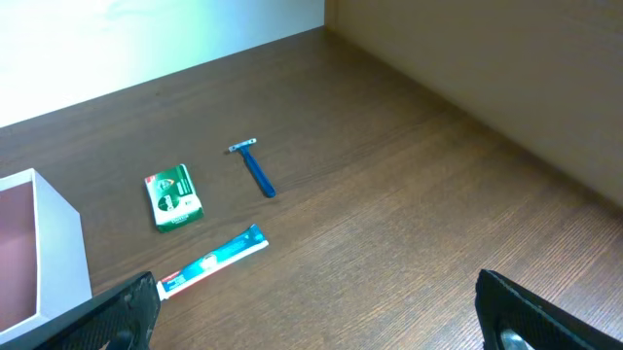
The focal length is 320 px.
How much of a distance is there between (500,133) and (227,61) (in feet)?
1.83

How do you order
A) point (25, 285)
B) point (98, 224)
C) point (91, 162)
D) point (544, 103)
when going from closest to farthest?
point (25, 285)
point (98, 224)
point (544, 103)
point (91, 162)

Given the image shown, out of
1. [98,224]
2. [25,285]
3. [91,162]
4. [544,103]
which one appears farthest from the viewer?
[91,162]

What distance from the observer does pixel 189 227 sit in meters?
0.41

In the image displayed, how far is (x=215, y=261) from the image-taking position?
1.186ft

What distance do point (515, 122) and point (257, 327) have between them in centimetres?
48.7

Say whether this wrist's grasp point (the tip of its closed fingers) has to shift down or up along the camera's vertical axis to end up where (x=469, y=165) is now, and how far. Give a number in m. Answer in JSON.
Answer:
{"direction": "up", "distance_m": 0.047}

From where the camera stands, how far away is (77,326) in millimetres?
65

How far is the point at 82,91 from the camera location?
0.59 m

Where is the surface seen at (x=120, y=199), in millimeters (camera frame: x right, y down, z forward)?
(-267, 36, 444)

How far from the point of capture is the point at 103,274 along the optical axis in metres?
0.37

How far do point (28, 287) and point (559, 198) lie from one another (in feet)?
2.22

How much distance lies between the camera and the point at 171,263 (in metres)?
0.38

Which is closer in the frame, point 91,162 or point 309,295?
point 309,295

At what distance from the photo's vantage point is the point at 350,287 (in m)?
0.35

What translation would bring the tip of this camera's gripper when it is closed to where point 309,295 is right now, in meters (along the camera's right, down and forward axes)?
(0.001, 0.099, 0.255)

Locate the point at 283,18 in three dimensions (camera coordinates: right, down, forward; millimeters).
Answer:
(-58, -362, 733)

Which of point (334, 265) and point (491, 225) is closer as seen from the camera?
point (334, 265)

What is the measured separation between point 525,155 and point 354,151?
0.870 feet

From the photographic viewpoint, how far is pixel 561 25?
1.346 feet

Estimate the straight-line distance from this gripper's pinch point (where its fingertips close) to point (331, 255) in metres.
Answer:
0.29

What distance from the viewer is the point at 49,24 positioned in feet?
1.67

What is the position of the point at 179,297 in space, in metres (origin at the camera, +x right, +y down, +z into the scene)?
(-0.144, 0.138, 0.349)

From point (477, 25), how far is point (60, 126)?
72.7 cm

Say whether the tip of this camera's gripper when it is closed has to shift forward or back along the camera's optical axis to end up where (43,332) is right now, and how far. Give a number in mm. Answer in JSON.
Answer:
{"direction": "back", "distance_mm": 34}

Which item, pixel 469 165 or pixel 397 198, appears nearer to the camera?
pixel 397 198

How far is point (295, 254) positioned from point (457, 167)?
0.28 meters
